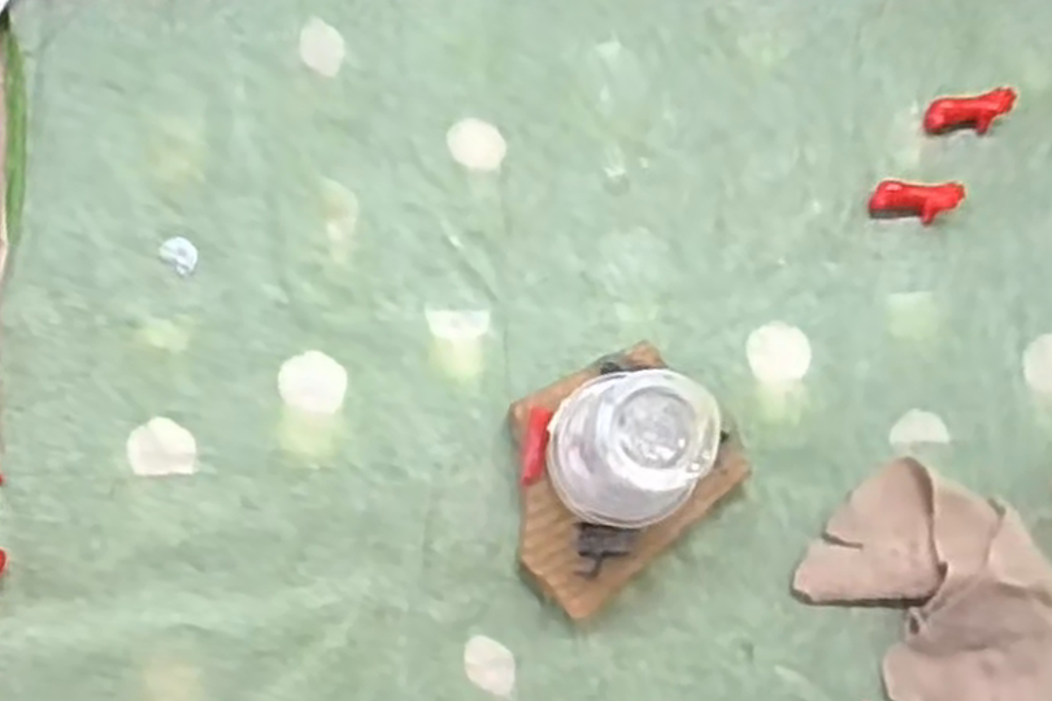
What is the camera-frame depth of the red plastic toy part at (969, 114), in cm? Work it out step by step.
Edge pixels: (921, 121), (1015, 105)
Physical span across the view ≈ 2.6 cm
Span in pixels = sqrt((1015 - 921)^2 + (121 - 105)^2) = 95 px
Focal length ≈ 1060 px
Depth = focal length * physical span / span in pixels = 1060 * 2.6 / 95 = 29.0 cm
